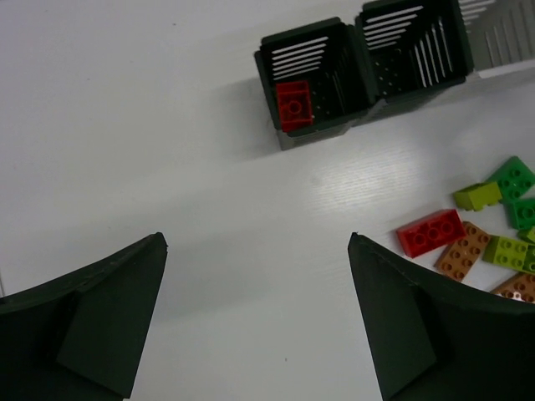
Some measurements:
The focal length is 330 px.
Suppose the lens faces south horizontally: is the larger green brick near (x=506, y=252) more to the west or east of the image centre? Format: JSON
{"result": "west"}
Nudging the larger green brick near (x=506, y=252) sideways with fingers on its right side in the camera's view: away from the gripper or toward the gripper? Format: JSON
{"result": "toward the gripper"}
